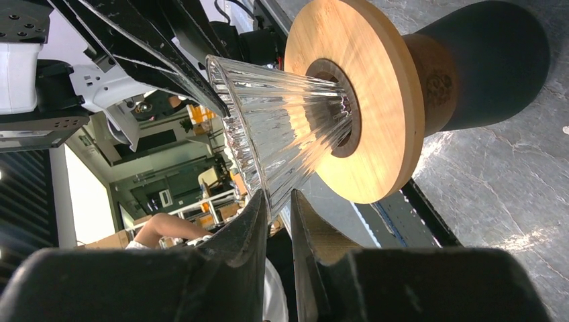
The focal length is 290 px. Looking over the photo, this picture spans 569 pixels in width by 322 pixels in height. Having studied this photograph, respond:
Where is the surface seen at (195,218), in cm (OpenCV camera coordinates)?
(-114.5, 74.0, 376.9)

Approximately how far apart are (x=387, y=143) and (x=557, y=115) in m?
0.147

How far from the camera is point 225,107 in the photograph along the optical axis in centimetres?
17.6

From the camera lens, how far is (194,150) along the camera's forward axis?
520.2 cm

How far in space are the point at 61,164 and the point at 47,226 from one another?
97.0 centimetres

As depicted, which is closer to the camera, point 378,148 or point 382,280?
point 382,280

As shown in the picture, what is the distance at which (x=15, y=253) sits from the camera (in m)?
3.012

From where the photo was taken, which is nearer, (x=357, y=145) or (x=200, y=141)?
(x=357, y=145)

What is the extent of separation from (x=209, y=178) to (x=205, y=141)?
2.448ft

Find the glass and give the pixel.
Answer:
(282,127)

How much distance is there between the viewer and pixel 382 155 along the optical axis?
0.462 feet

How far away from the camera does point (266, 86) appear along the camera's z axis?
0.420 feet

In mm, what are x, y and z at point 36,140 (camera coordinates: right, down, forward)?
(-392, -34, 455)

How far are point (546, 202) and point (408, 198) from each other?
0.147m

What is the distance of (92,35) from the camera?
17.5 cm

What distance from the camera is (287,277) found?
1.072 metres

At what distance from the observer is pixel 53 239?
3508mm

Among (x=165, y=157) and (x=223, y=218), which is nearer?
(x=223, y=218)
